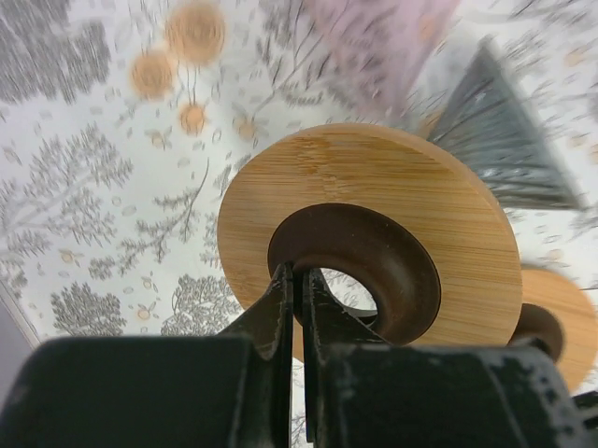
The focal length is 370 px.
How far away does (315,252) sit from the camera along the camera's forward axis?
133 millimetres

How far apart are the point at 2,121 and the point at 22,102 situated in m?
0.022

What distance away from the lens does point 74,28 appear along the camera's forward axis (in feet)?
0.796

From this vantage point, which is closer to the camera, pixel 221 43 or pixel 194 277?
pixel 221 43

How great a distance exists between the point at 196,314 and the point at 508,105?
10.68 inches

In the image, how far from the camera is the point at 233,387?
3.2 cm

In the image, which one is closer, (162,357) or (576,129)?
(162,357)

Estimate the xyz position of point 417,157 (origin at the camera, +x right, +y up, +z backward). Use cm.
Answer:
(3.5, 2.1, -11.4)

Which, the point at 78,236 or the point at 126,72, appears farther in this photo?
the point at 78,236

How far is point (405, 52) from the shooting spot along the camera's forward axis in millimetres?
239

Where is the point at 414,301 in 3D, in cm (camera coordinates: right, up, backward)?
(3.9, -2.8, -13.1)

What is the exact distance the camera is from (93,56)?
0.808ft

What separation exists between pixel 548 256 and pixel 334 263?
0.713 ft

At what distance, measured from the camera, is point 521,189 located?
25.6 cm

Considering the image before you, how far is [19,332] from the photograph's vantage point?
11.64 inches

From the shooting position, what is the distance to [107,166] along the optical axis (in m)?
0.262

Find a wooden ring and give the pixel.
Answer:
(374, 243)

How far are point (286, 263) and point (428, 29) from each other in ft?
0.629
